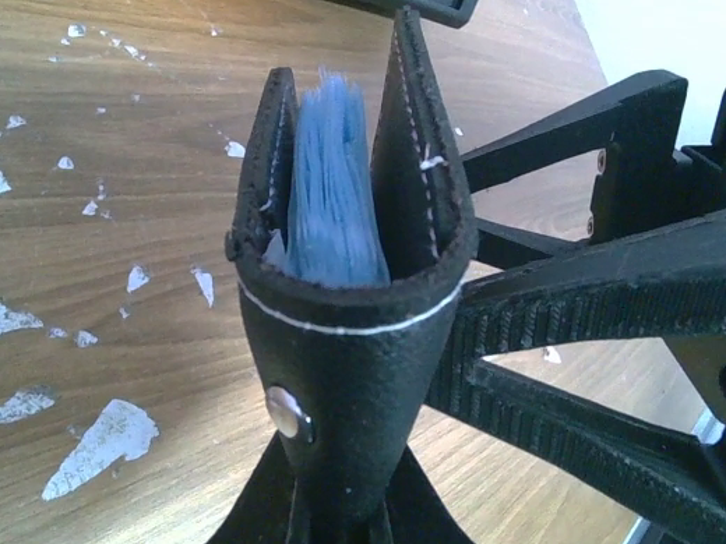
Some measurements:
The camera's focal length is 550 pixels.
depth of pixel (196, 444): 0.172m
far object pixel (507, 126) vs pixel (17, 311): pixel (507, 126)
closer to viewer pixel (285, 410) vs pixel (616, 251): pixel (285, 410)
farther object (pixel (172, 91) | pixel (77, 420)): pixel (172, 91)
